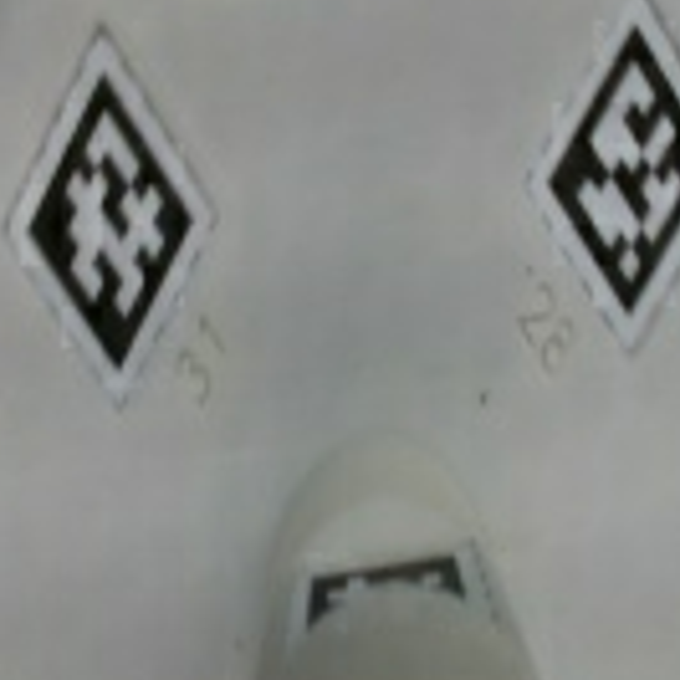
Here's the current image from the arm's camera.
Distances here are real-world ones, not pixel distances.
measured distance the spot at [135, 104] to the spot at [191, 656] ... 2in
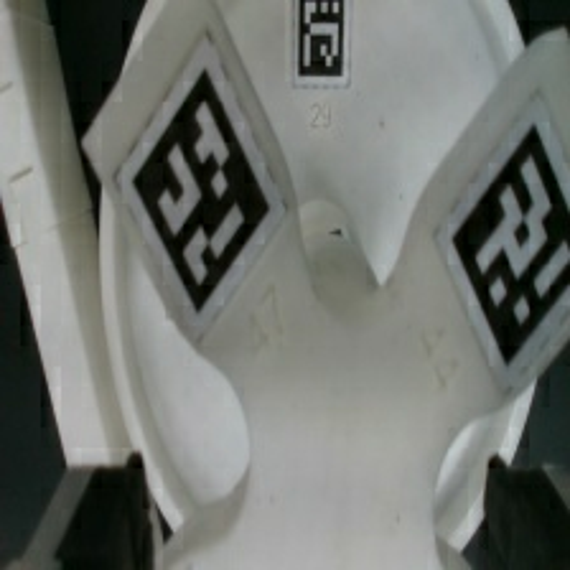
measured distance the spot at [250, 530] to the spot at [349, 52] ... 5in
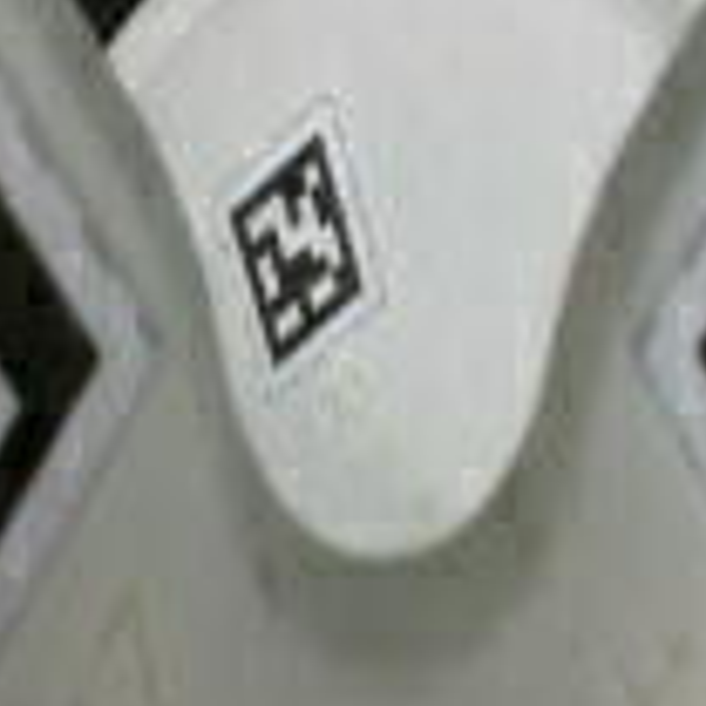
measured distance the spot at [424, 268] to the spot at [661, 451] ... 6in
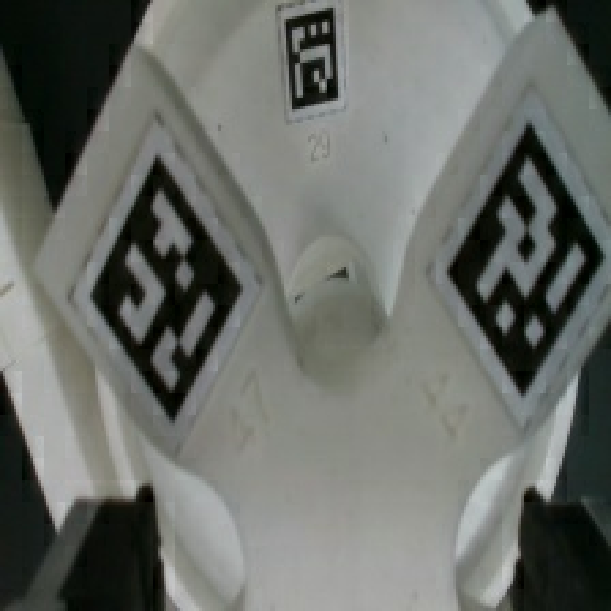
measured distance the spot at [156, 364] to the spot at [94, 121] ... 5in
